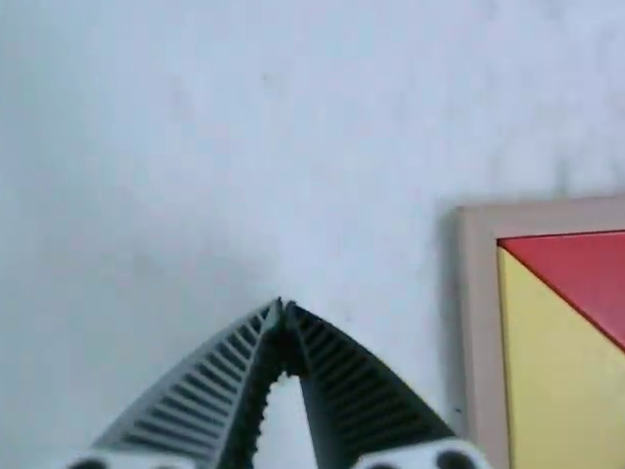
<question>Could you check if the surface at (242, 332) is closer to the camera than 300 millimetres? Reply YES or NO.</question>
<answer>YES</answer>
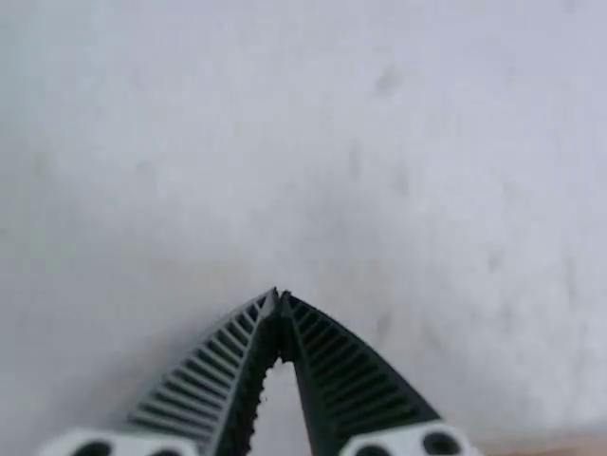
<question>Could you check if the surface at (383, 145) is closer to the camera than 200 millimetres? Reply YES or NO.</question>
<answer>YES</answer>
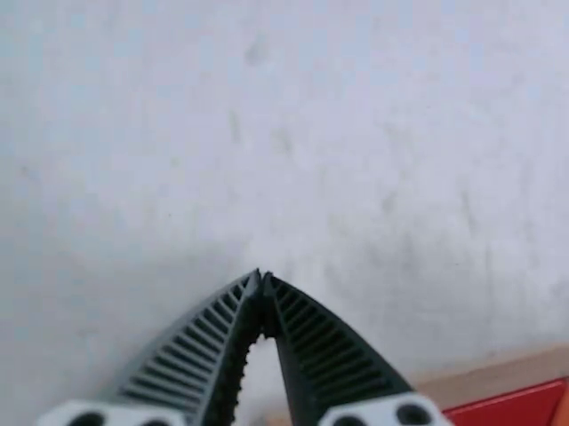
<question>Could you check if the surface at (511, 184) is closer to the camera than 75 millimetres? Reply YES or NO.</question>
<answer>NO</answer>
